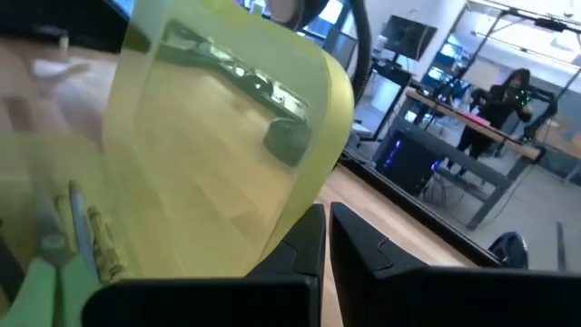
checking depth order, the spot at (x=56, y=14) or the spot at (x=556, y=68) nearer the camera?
The spot at (x=56, y=14)
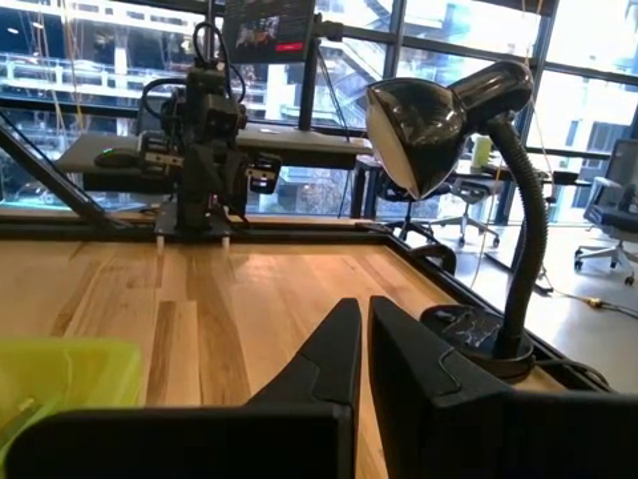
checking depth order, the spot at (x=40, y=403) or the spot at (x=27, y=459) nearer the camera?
The spot at (x=27, y=459)
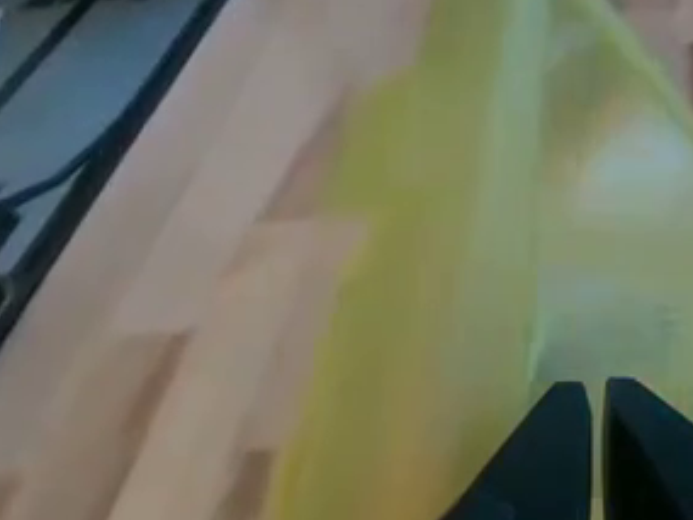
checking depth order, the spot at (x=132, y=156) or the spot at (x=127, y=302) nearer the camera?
The spot at (x=127, y=302)
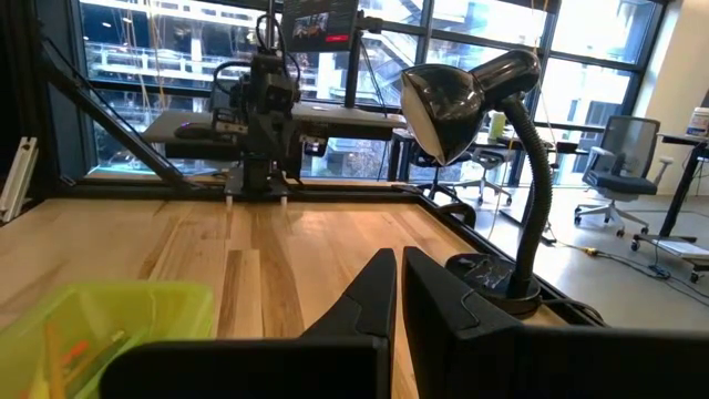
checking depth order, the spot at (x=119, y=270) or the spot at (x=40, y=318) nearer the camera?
The spot at (x=40, y=318)
